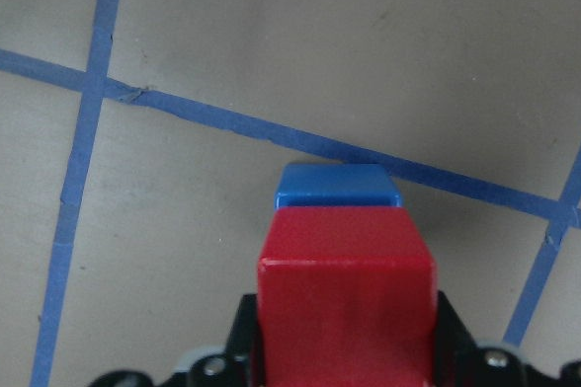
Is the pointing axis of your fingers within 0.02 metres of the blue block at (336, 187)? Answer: No.
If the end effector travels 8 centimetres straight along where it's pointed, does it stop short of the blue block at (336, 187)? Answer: No.
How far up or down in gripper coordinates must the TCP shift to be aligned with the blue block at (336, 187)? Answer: 0.040 metres up.
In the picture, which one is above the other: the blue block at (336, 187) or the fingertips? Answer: The blue block at (336, 187).
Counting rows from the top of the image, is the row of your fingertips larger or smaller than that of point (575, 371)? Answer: Smaller.
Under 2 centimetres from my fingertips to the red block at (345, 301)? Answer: No.
